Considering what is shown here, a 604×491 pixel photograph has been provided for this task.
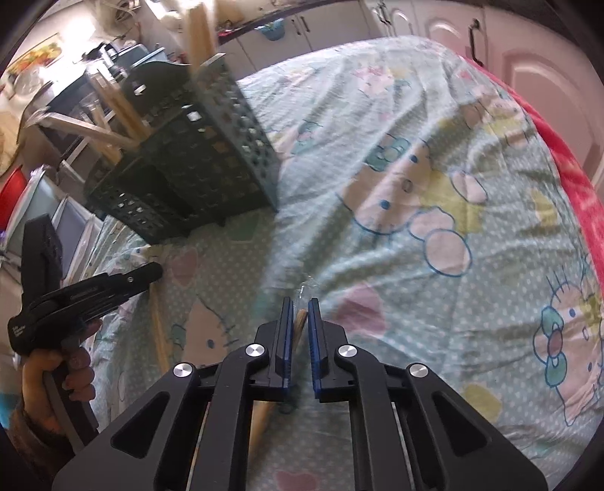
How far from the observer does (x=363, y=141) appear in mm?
185

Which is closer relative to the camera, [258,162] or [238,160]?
[238,160]

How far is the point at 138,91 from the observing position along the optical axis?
0.138 m

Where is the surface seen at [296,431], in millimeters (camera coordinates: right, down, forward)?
(-2, 101, 98)

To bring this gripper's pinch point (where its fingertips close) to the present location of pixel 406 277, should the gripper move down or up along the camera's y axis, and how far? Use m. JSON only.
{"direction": "up", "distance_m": 0.020}

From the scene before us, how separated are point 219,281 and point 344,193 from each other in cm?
11.4

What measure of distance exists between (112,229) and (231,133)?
0.369 m

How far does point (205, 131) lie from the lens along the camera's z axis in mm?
121

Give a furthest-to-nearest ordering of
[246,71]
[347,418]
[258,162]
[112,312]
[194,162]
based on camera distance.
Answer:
[246,71], [112,312], [258,162], [194,162], [347,418]

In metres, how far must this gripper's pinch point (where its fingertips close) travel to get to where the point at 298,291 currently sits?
0.016

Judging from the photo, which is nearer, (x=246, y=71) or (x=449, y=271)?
(x=449, y=271)

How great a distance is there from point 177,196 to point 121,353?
18.3cm

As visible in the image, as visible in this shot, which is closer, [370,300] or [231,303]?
[370,300]

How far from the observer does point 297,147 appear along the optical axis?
0.216 metres

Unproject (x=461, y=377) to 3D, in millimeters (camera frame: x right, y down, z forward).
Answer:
(82, 65, 82)

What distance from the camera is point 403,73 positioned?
230 mm

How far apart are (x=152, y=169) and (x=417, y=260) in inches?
7.64

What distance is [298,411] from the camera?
4.11 inches

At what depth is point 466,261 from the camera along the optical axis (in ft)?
0.360

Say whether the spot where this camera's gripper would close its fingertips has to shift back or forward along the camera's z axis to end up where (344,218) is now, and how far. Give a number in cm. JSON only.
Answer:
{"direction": "forward", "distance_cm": 2.3}

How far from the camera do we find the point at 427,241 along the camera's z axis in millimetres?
126

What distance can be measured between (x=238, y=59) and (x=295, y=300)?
66.84 inches

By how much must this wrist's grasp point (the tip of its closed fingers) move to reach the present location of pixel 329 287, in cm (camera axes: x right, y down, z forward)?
(1.6, -1.3, 0.6)

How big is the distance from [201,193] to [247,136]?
0.195 feet

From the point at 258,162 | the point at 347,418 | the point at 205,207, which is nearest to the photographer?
the point at 347,418

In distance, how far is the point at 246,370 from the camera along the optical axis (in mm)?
67

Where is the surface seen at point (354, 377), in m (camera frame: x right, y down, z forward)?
(0.018, 0.044, 0.069)
